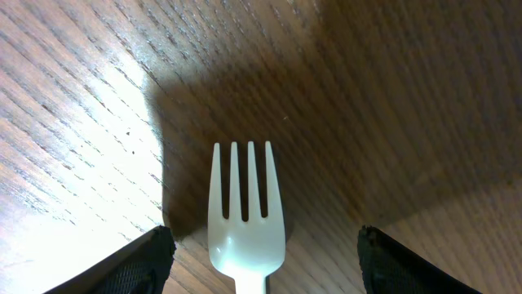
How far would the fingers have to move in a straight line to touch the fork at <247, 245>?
Approximately 0.3 inches.
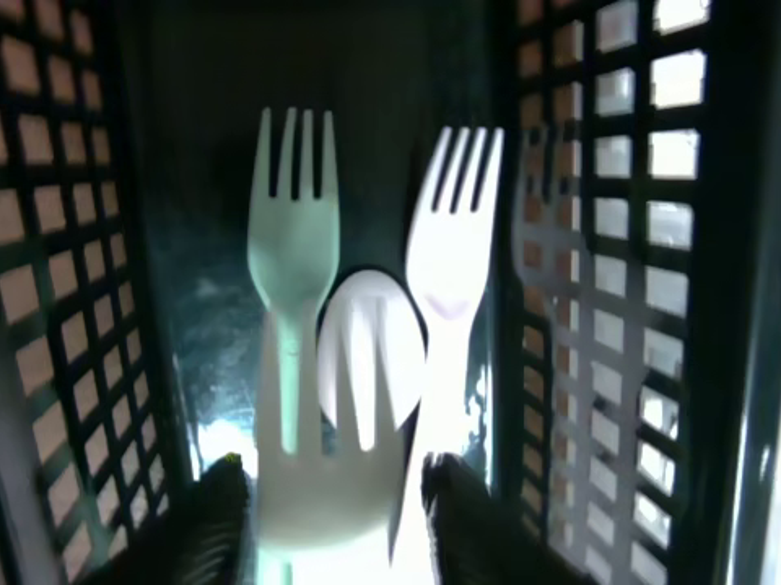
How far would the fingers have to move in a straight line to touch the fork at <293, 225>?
Approximately 2.7 inches.
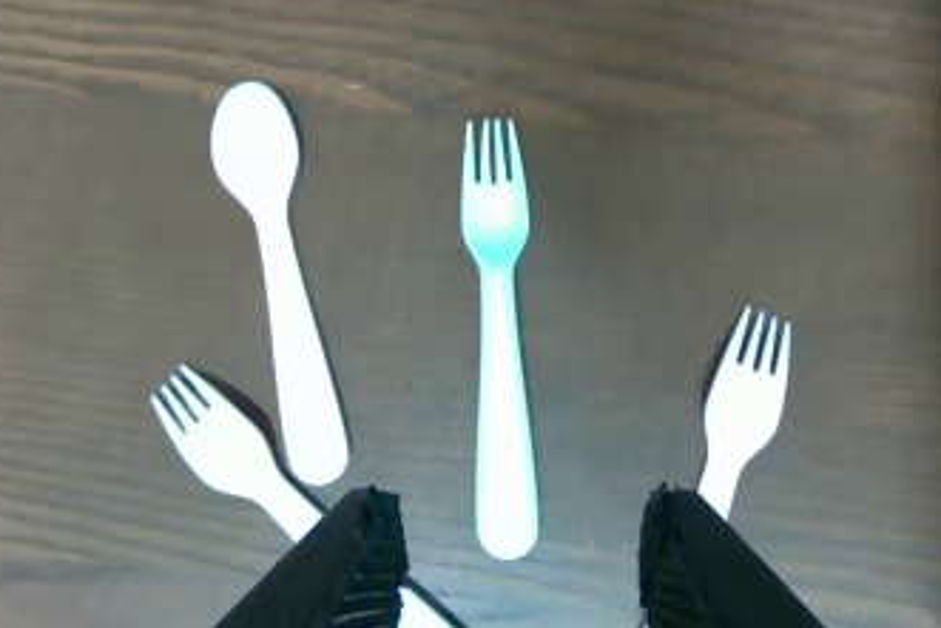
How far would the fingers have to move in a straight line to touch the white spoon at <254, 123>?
Approximately 11.8 inches.
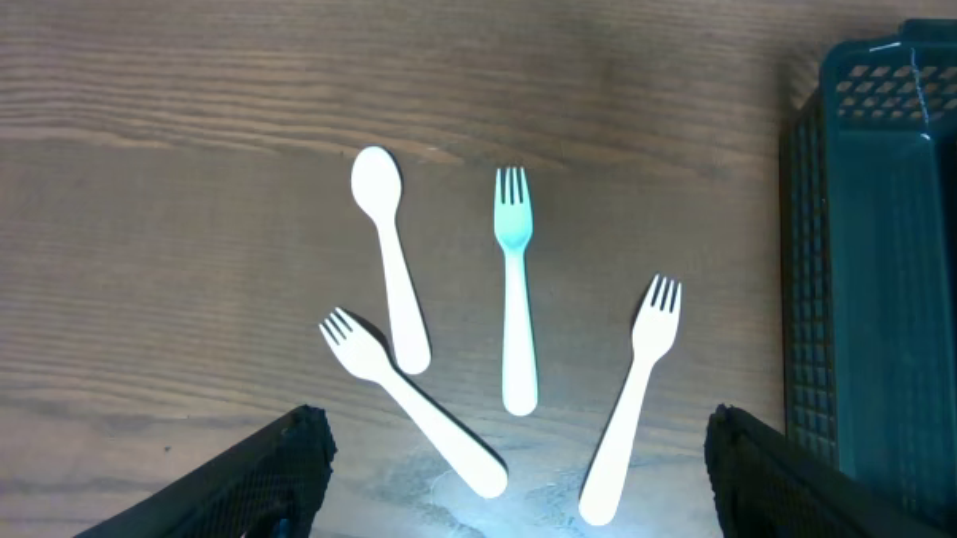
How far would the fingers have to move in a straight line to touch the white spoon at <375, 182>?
Approximately 11.5 inches.
